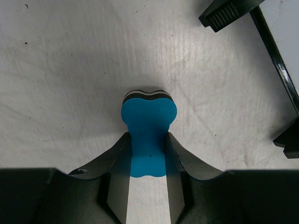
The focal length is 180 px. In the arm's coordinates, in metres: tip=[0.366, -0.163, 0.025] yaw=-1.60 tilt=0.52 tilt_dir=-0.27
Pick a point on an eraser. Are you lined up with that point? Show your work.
Eraser: at (148, 119)
Going straight down, the gripper lands at: (148, 135)
Error right in the image ≈ -0.002 m
Error up in the image ≈ 0.022 m
Image right, in the arm's axes = (cos(yaw), sin(yaw)) = (cos(-1.60), sin(-1.60)) = (-0.029, -1.000)
Image up, in the arm's axes = (-sin(yaw), cos(yaw)) = (1.000, -0.029)
Move = error right · image right + error up · image up = -0.002 · (-0.029, -1.000) + 0.022 · (1.000, -0.029) = (0.022, 0.001) m
New position = tip + move = (0.366, -0.163) + (0.022, 0.001) = (0.388, -0.162) m
Distance to move = √(0.022² + 0.001²) = 0.022 m
Lined up (within 0.02 m)? 0.022 ≥ 0.02, so no
